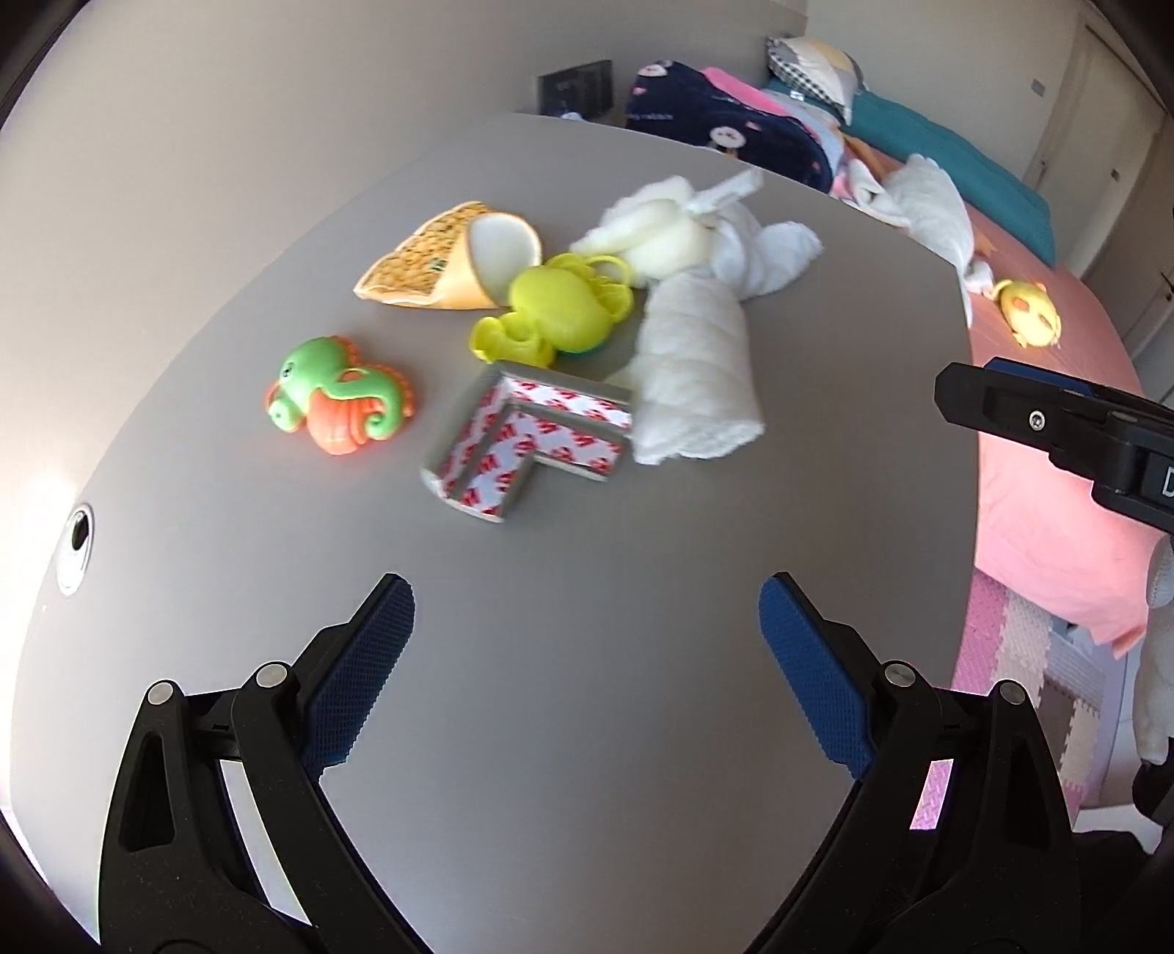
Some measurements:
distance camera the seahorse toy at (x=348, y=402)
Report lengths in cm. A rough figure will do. approximately 17 cm
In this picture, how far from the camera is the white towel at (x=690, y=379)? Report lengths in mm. approximately 153 mm
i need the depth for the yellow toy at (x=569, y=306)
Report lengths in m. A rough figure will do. approximately 0.19 m
